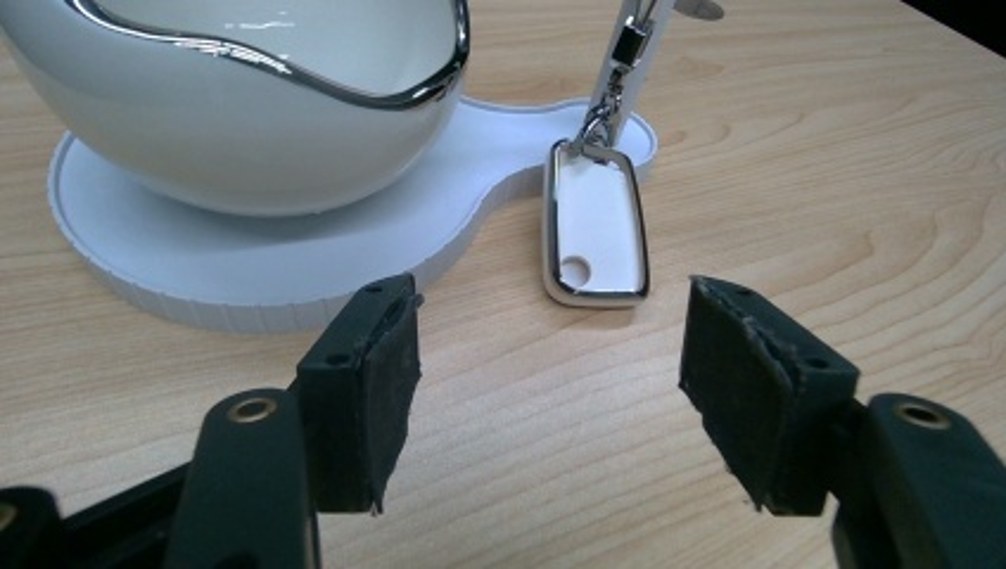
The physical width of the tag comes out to 1.5 inches.
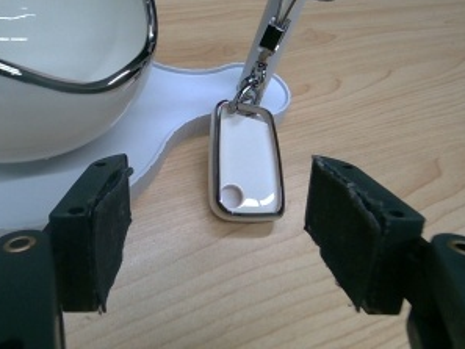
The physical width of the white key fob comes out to 1.5 inches.
